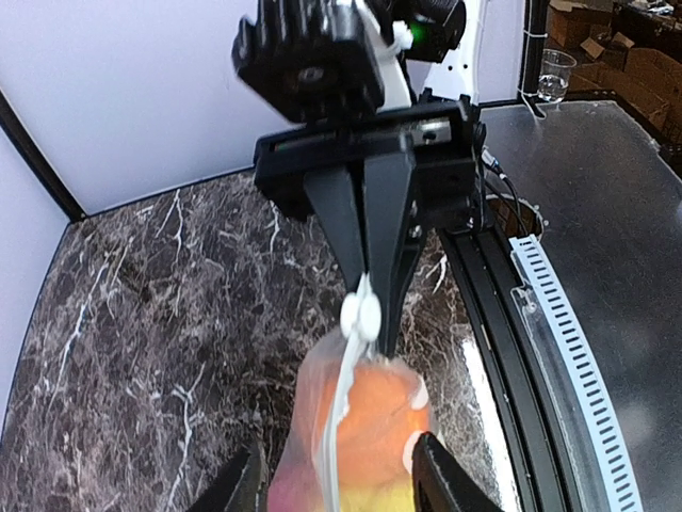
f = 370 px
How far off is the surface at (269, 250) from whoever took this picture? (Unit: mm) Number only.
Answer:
497
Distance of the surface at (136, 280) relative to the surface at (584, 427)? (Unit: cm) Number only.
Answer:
61.7
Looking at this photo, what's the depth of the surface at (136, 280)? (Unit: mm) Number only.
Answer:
511
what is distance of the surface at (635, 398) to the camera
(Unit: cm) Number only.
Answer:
27.6
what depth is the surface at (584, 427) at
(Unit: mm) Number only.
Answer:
278
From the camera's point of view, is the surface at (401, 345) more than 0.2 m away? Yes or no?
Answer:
Yes.
